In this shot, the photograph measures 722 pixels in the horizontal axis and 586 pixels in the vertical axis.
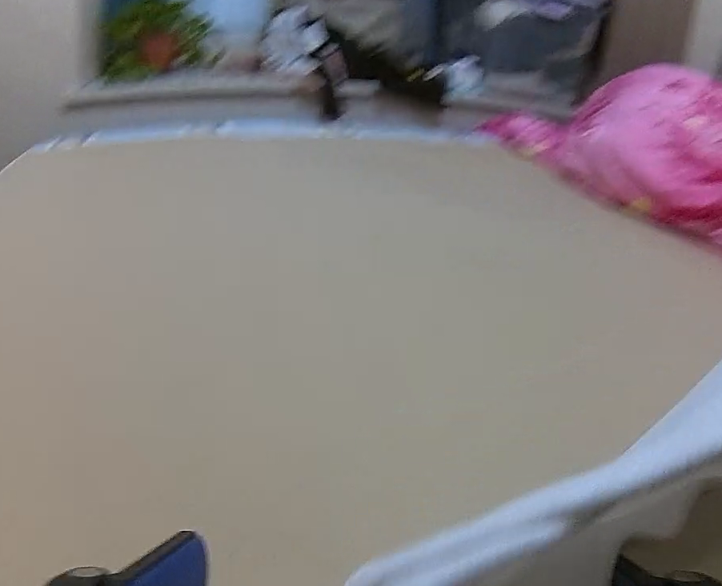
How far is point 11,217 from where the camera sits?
800 mm

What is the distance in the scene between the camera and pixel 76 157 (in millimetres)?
1115

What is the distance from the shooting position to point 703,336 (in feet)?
2.158

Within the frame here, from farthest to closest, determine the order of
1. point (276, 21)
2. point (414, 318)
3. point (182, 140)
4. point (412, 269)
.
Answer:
point (276, 21)
point (182, 140)
point (412, 269)
point (414, 318)

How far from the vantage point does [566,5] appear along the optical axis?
1.984m

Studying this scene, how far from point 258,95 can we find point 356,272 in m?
1.435

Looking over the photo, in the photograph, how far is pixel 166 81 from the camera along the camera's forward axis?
6.323 feet

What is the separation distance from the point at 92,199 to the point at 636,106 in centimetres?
116.2

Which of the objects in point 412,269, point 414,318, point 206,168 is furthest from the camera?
point 206,168

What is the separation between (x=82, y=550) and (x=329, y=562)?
14.8 cm

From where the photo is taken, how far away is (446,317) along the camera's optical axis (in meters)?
0.609

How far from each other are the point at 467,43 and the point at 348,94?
0.593m

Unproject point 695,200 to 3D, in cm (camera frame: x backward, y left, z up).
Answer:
(-105.1, -65.5, 21.0)

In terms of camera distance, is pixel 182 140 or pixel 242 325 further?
pixel 182 140

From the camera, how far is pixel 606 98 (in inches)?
56.87

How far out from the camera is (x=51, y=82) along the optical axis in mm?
1664

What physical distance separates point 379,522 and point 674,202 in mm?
1013

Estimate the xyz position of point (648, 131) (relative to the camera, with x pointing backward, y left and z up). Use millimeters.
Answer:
(-1185, -623, 381)

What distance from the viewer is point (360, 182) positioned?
1.043 meters

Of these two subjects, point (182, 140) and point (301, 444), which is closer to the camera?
point (301, 444)

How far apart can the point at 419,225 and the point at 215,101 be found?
1.290 meters

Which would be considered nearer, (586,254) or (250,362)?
(250,362)

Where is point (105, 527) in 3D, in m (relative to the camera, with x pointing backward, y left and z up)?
(-0.318, 0.157, -0.135)
